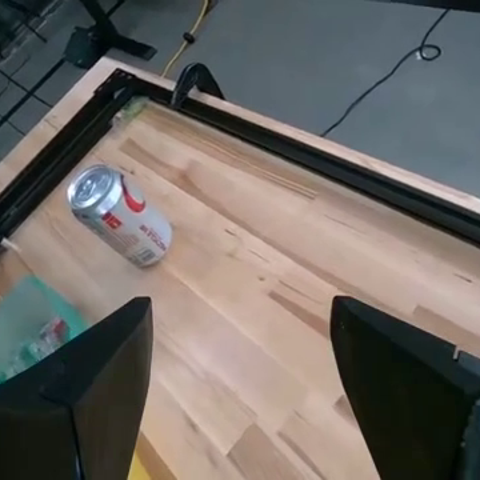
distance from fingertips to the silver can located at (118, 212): 34.2 centimeters
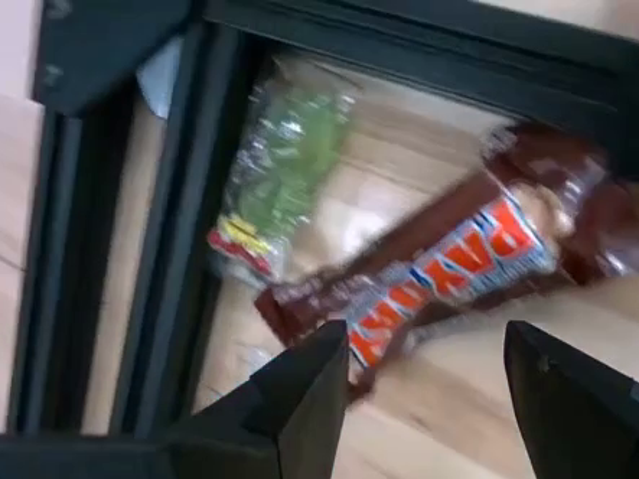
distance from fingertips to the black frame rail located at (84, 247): 13.8 centimeters
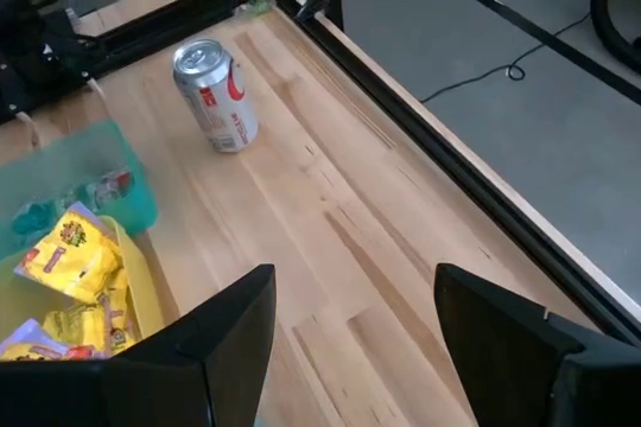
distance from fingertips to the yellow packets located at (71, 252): 34.5 centimeters
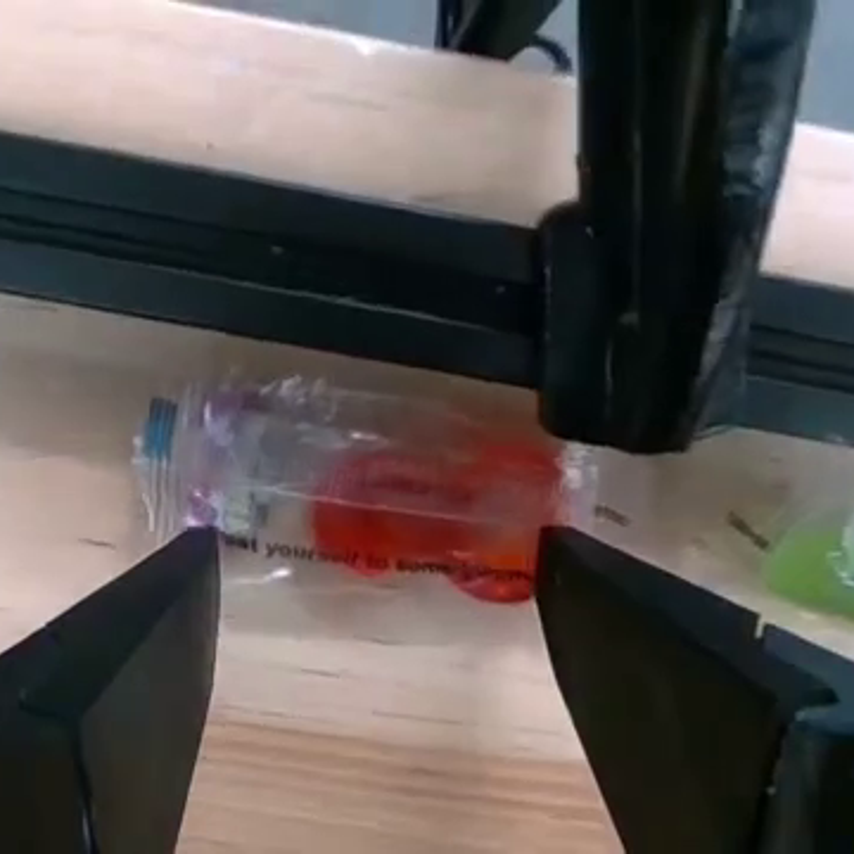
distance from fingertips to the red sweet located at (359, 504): 1.3 centimeters
